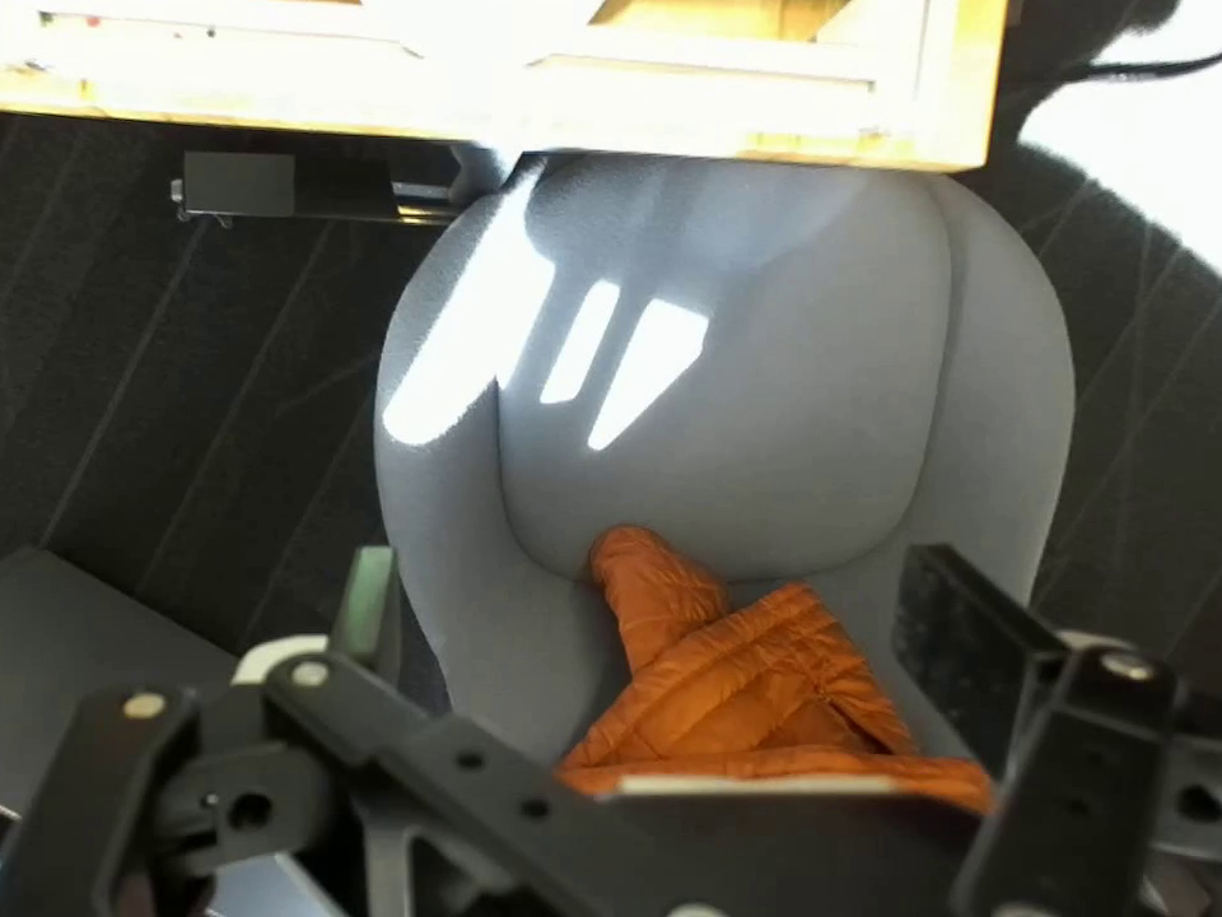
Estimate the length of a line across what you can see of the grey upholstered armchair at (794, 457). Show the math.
Real size ≈ 72.6 cm
Edge pixels: (374, 457), (1067, 457)
Size in pixels = 1067 − 374 = 693 px
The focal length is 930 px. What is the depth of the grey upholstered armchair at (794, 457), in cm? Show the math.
Depth = focal length × real size ÷ size in pixels = 930 × 72.6 ÷ 693 = 97.4 cm
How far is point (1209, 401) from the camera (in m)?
1.412
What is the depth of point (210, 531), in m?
1.339
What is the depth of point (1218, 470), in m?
1.435
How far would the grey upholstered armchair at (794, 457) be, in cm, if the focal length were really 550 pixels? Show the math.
Depth = focal length × real size ÷ size in pixels = 550 × 72.6 ÷ 693 = 57.6 cm
